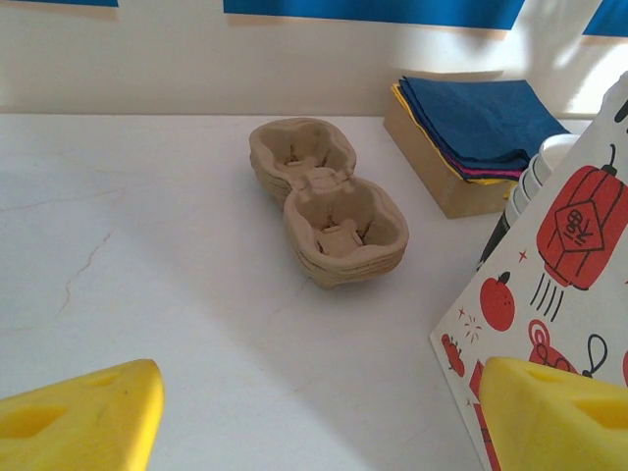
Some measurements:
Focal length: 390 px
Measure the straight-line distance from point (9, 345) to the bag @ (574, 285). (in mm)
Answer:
Best guess: 401 millimetres.
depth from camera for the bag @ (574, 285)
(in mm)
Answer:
195 millimetres from the camera.
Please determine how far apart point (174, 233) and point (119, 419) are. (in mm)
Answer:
348 millimetres or so.
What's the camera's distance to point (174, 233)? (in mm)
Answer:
Approximately 404 millimetres.
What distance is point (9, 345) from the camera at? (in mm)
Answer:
I'd say 309 millimetres.
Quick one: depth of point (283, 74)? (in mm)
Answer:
558 millimetres from the camera.
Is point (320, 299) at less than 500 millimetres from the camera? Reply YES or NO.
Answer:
YES
